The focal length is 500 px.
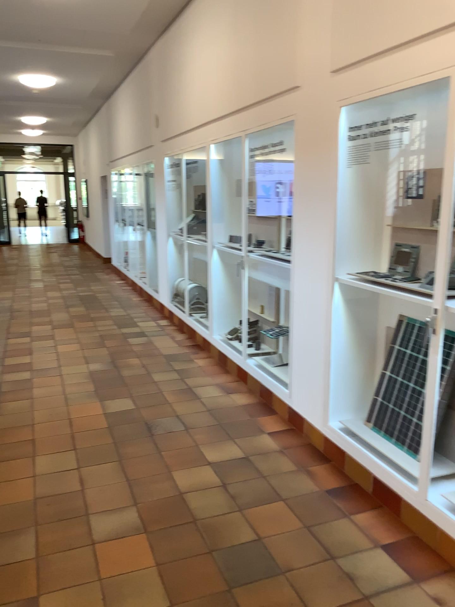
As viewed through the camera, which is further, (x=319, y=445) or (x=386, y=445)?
(x=319, y=445)

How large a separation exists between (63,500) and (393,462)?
5.89 feet

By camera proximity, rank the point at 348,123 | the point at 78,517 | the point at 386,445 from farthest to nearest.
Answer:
1. the point at 348,123
2. the point at 386,445
3. the point at 78,517

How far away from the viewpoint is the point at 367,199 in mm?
3148

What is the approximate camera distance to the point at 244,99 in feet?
12.8

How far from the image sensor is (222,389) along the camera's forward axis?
430 centimetres

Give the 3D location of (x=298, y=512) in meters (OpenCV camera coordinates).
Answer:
(0.38, 1.13, 2.63)

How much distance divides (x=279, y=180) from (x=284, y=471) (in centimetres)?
257

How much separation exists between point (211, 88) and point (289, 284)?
2.14 m

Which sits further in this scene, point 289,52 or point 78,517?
point 289,52

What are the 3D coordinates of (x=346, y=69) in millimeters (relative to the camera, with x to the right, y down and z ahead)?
(636, -1213, 2678)

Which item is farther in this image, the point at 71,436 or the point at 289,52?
the point at 71,436

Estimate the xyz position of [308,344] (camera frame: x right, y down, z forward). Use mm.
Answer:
(544, 313, 3354)

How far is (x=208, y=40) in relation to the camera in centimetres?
452

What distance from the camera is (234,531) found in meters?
2.48

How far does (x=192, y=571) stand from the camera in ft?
7.27

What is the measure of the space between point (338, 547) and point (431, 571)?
404 mm

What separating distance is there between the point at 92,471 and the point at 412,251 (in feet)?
7.42

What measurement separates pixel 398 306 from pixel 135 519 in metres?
1.87

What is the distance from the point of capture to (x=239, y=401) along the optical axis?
13.3 feet

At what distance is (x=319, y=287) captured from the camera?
3.19 metres

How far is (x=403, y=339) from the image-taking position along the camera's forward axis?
2943mm

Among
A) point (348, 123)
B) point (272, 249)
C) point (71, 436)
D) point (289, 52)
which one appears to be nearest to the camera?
point (348, 123)
